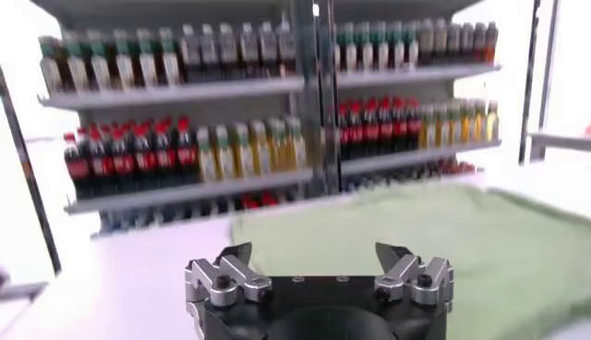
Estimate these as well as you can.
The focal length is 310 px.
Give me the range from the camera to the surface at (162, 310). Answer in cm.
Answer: Roughly 32.8 centimeters.
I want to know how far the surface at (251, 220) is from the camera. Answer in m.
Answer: Roughly 0.507 meters.
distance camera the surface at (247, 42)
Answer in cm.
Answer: Roughly 92.2 centimeters.
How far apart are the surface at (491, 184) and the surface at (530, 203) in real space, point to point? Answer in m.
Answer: Roughly 0.106 meters.
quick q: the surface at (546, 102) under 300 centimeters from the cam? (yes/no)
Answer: Yes.
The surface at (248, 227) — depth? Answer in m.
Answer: Roughly 0.485 meters.
